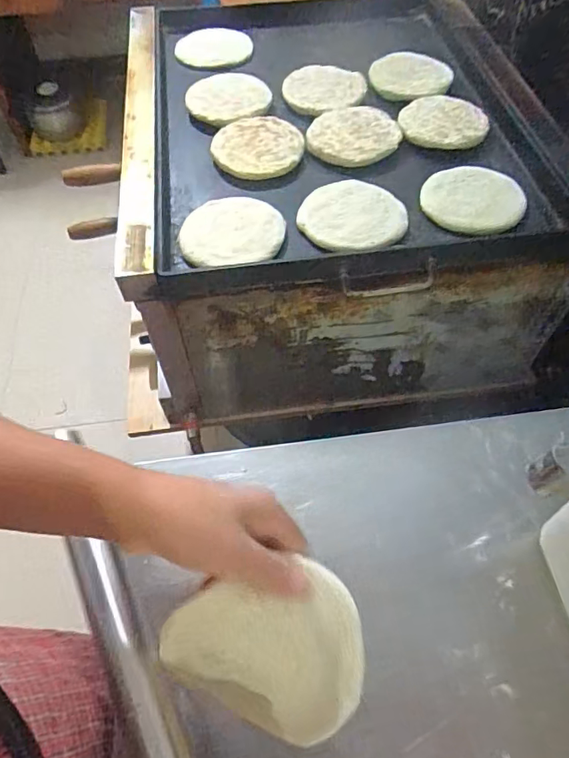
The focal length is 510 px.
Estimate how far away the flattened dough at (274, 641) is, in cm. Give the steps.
Endpoints: (158, 651), (364, 651)
Actual size ≈ 13.1 cm
Size in pixels = 364 - 158 = 206 px
Distance from the camera = focal length * actual size / size in pixels = 510 * 13.1 / 206 = 32.4 cm
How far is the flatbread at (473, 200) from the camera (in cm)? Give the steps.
Endpoints: (419, 200), (527, 200)
Actual size ≈ 13.7 cm
Size in pixels = 527 - 419 = 108 px
Distance from the camera = focal length * actual size / size in pixels = 510 * 13.7 / 108 = 64.7 cm
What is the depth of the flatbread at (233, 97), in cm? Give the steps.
Endpoints: (187, 111), (268, 86)
Actual size ≈ 12.9 cm
Size in pixels = sqrt((268 - 187)^2 + (111 - 86)^2) = 85 px
Distance from the camera = focal length * actual size / size in pixels = 510 * 12.9 / 85 = 77.4 cm
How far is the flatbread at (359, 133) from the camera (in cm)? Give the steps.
Endpoints: (306, 148), (400, 129)
Actual size ≈ 13.6 cm
Size in pixels = sqrt((400 - 306)^2 + (148 - 129)^2) = 96 px
Distance from the camera = focal length * actual size / size in pixels = 510 * 13.6 / 96 = 72.2 cm
